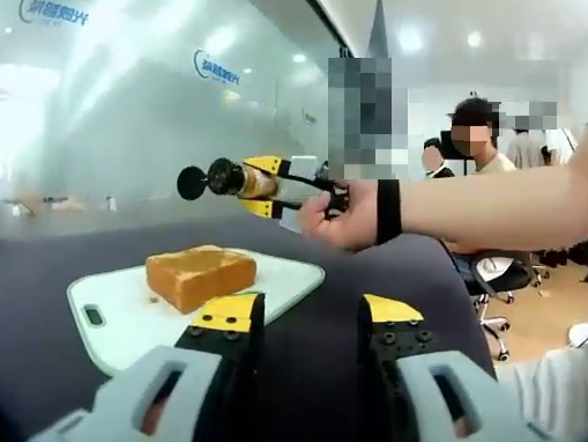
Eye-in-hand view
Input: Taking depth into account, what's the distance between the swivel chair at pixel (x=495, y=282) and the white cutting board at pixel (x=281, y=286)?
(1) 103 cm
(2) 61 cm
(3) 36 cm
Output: (1)
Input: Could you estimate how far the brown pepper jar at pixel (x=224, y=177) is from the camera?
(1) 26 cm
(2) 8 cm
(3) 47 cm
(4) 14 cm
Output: (1)
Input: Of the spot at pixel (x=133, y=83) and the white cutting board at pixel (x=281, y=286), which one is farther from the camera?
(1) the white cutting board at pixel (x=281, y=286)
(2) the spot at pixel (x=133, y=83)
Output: (2)
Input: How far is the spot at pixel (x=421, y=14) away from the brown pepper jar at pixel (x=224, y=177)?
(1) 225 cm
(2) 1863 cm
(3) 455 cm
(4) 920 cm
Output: (1)
